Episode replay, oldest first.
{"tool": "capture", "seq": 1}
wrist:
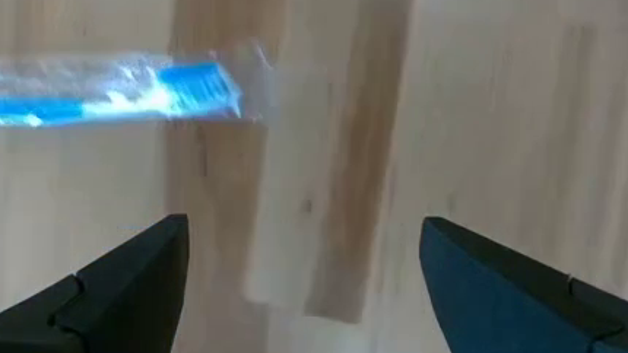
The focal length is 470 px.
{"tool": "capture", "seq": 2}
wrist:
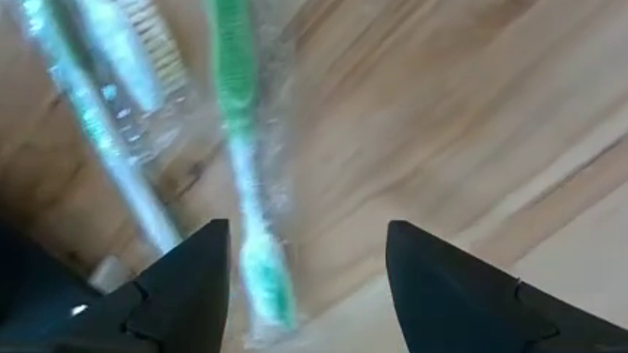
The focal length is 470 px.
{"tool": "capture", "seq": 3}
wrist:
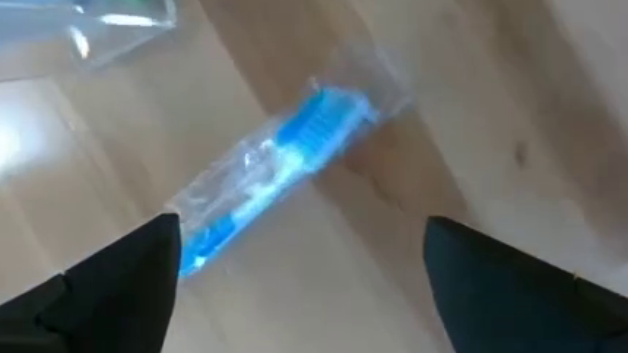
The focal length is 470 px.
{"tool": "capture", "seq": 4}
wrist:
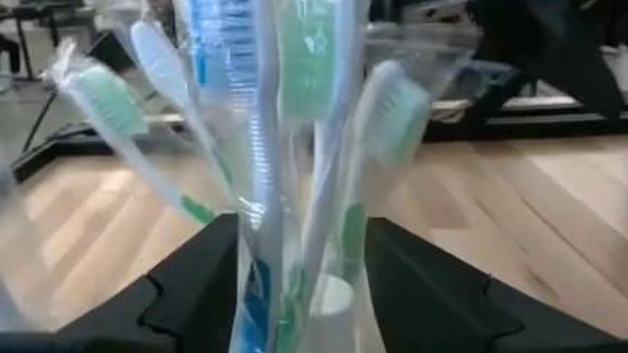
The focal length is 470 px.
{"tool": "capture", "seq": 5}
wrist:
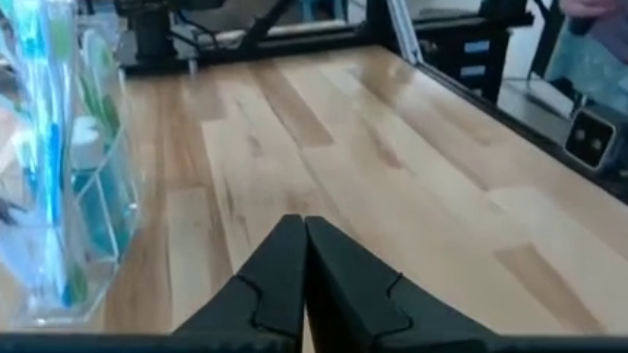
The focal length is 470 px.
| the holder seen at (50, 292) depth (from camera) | 29.3 cm |
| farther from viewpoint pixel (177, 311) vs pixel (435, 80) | Pixel (435, 80) |
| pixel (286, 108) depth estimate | 53.5 cm |
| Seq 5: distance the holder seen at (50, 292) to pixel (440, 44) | 73.3 cm |
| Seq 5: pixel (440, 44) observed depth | 83.6 cm |
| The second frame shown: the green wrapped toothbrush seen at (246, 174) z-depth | 15.4 cm |
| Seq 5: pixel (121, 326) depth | 28.3 cm |
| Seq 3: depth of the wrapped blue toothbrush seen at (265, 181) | 17.1 cm |
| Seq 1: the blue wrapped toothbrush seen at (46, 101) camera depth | 18.7 cm |
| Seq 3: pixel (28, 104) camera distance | 20.2 cm |
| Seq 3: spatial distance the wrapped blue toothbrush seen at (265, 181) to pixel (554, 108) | 9.3 cm |
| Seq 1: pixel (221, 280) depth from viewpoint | 18.9 cm |
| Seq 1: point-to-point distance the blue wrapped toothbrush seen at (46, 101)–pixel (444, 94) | 15.9 cm |
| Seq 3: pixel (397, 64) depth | 15.3 cm |
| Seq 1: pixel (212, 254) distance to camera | 18.8 cm |
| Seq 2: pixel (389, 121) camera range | 14.7 cm |
